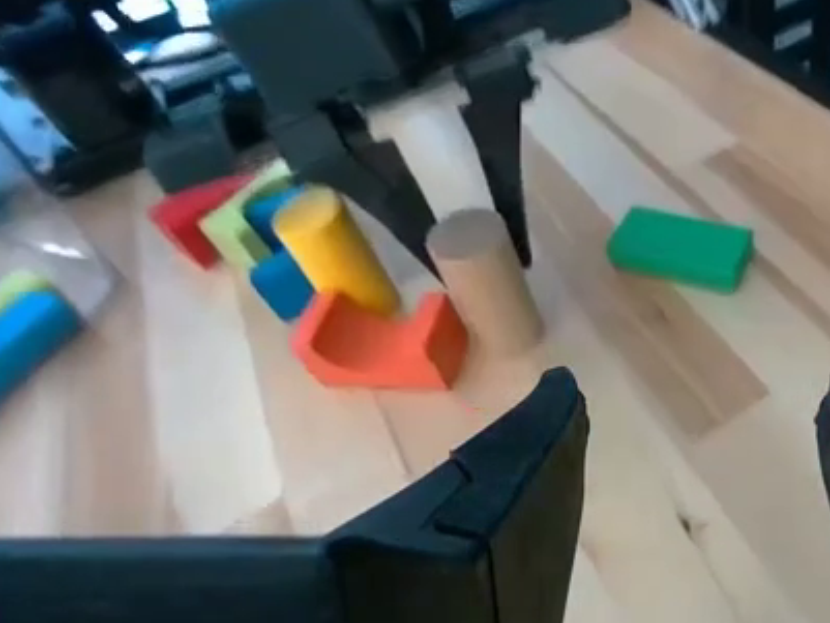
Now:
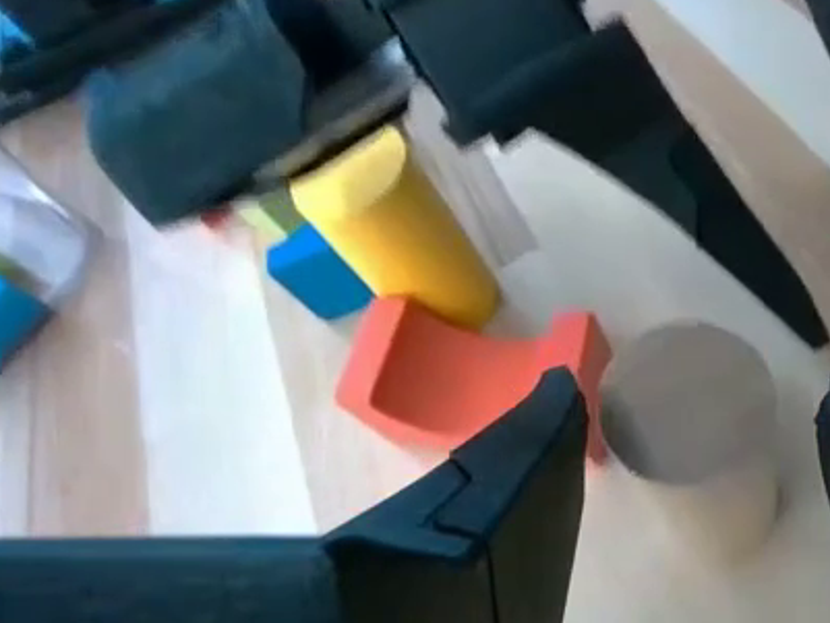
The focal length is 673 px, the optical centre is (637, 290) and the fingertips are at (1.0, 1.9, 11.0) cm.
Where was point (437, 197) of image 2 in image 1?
[359, 231]
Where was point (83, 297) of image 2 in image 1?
[108, 318]
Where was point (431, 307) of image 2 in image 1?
[353, 299]
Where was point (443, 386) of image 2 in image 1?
[357, 343]
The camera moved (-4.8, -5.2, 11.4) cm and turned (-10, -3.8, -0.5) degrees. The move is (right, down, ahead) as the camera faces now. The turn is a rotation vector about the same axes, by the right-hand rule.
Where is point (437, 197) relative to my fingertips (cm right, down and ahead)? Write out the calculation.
In image 1: (359, 231)
Lens distortion: small
Without the rotation = (359, 231) rotated by (10, 3.8, 0.5) degrees = (403, 110)
Shift in y = 110 - 197 = -87 px
Pixels from centre = 110 - 290 = -180 px
Depth = (focal length * move down - pixels from centre * move ahead) / shift = (673 * (-5.2) - (-180) * 11.4) / (-87) = (-3499.6 - (-2052)) / (-87) = -1447.6 / (-87) = 16.6 cm
Right of the camera = (x - centre x) * depth / focal length = (437 - 637) * 16.6 / 673 = -4.9 cm
Down from the camera = (y - centre y) * depth / focal length = (197 - 290) * 16.6 / 673 = -2.3 cm
Offset = (right, down, depth) - fingertips = (-4.9, -2.3, 16.6) - (1.0, 1.9, 11.0) = (-5.9, -4.2, 5.6) cm
If I closed now, would that point be between the fingertips? no
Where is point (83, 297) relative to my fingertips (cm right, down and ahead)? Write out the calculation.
In image 1: (108, 318)
Lens distortion: small
Without the rotation = (108, 318) rotated by (10, 3.8, 0.5) degrees = (173, 197)
Shift in y = 197 - 297 = -100 px
Pixels from centre = 197 - 290 = -93 px
Depth = (focal length * move down - pixels from centre * move ahead) / shift = (673 * (-5.2) - (-93) * 11.4) / (-100) = (-3499.6 - (-1060.2)) / (-100) = -2439.4 / (-100) = 24.4 cm
Right of the camera ≈ -20.4 cm
Down from the camera ≈ 0.2 cm
Offset = (right, down, depth) - fingertips = (-20.4, 0.2, 24.4) - (1.0, 1.9, 11.0) = (-21.4, -1.7, 13.4) cm
If I closed now, would that point be between the fingertips? no
